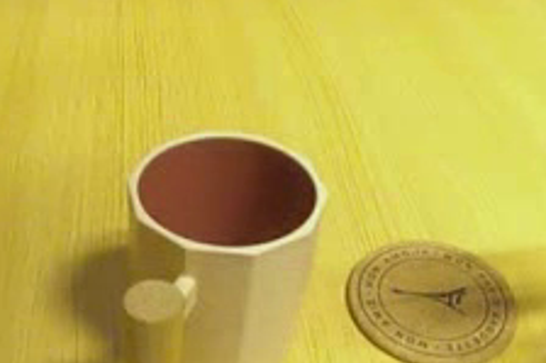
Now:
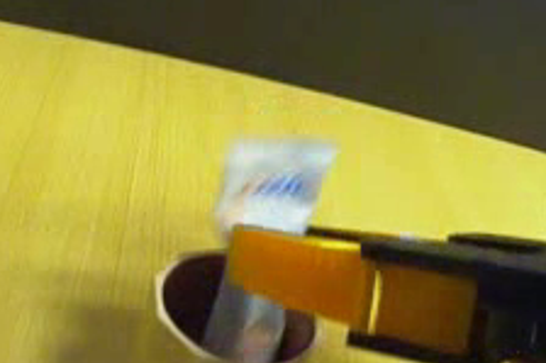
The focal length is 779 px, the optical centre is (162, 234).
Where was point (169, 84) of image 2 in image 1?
[144, 2]
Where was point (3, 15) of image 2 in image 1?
out of view
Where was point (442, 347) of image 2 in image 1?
moved
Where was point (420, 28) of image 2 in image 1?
out of view
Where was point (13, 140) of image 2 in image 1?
out of view
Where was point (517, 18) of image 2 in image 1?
out of view
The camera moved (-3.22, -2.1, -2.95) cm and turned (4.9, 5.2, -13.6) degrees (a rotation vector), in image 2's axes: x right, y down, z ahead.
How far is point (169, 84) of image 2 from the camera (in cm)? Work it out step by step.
In image 1: (144, 2)
Lens distortion: too large to triangulate
Estimated depth: about 67.0 cm
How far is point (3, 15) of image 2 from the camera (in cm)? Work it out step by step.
In image 1: out of view, so can't triangulate
Estimated depth: about 68.2 cm
